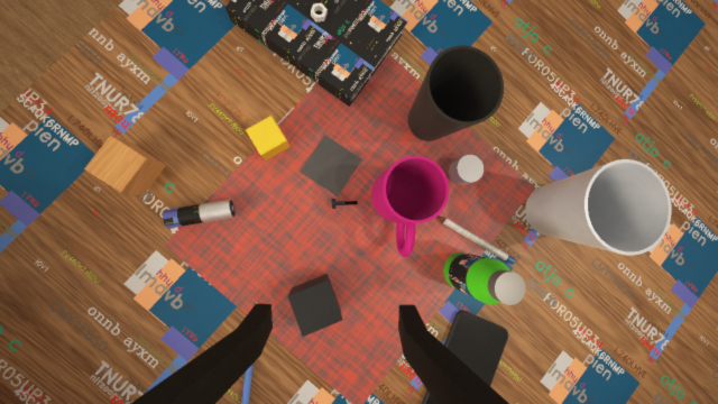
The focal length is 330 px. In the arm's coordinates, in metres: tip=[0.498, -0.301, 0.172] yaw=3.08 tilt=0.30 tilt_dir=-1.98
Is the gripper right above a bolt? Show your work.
Bolt: at (342, 203)
Spot straight below the gripper: (327, 258)
Error right in the image ≈ 0.017 m
Error up in the image ≈ 0.064 m
Image right, in the arm's axes = (cos(yaw), sin(yaw)) = (cos(3.08), sin(3.08)) = (-0.998, 0.062)
Image up, in the arm's axes = (-sin(yaw), cos(yaw)) = (-0.062, -0.998)
Move = error right * image right + error up * image up = 0.017 * (-0.998, 0.062) + 0.064 * (-0.062, -0.998) = (-0.021, -0.063) m
Target = tip + move = (0.498, -0.301) + (-0.021, -0.063) = (0.477, -0.364) m
Length of the move = sqrt((-0.021)^2 + (-0.063)^2) = 0.066 m
Lined up (within 0.02 m)? 0.066 >= 0.02, so no
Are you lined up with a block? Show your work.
Block: at (267, 137)
Spot straight below the gripper: (327, 258)
Error right in the image ≈ -0.067 m
Error up in the image ≈ 0.134 m
Image right, in the arm's axes = (cos(yaw), sin(yaw)) = (cos(3.08), sin(3.08)) = (-0.998, 0.062)
Image up, in the arm's axes = (-sin(yaw), cos(yaw)) = (-0.062, -0.998)
Move = error right * image right + error up * image up = -0.067 * (-0.998, 0.062) + 0.134 * (-0.062, -0.998) = (0.059, -0.138) m
Target = tip + move = (0.498, -0.301) + (0.059, -0.138) = (0.557, -0.439) m
Length of the move = sqrt(0.059^2 + (-0.138)^2) = 0.150 m
Lined up (within 0.02 m)? 0.150 >= 0.02, so no
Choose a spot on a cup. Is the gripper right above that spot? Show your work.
Cup: at (456, 93)
Spot straight below the gripper: (327, 258)
Error right in the image ≈ 0.142 m
Error up in the image ≈ 0.190 m
Image right, in the arm's axes = (cos(yaw), sin(yaw)) = (cos(3.08), sin(3.08)) = (-0.998, 0.062)
Image up, in the arm's axes = (-sin(yaw), cos(yaw)) = (-0.062, -0.998)
Move = error right * image right + error up * image up = 0.142 * (-0.998, 0.062) + 0.190 * (-0.062, -0.998) = (-0.153, -0.181) m
Target = tip + move = (0.498, -0.301) + (-0.153, -0.181) = (0.345, -0.482) m
Length of the move = sqrt((-0.153)^2 + (-0.181)^2) = 0.237 m
Lined up (within 0.02 m)? 0.237 >= 0.02, so no
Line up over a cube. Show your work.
Cube: at (314, 304)
Spot straight below the gripper: (327, 258)
Error right in the image ≈ -0.013 m
Error up in the image ≈ -0.043 m
Image right, in the arm's axes = (cos(yaw), sin(yaw)) = (cos(3.08), sin(3.08)) = (-0.998, 0.062)
Image up, in the arm's axes = (-sin(yaw), cos(yaw)) = (-0.062, -0.998)
Move = error right * image right + error up * image up = -0.013 * (-0.998, 0.062) + (-0.043) * (-0.062, -0.998) = (0.016, 0.042) m
Target = tip + move = (0.498, -0.301) + (0.016, 0.042) = (0.514, -0.259) m
Length of the move = sqrt(0.016^2 + 0.042^2) = 0.045 m
Already lined up (within 0.02 m)? 0.045 >= 0.02, so no
